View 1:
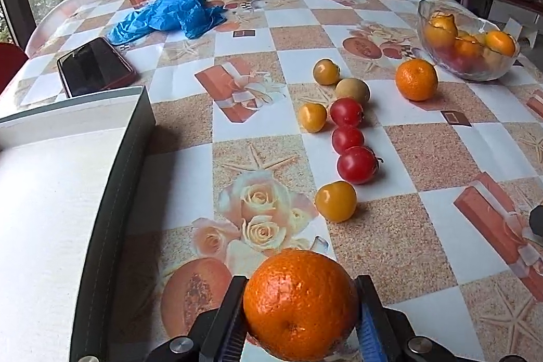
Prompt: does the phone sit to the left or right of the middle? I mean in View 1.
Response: left

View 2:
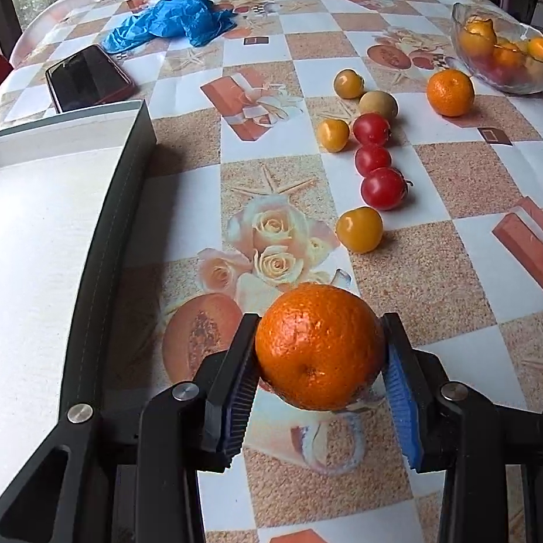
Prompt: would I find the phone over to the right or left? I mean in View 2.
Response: left

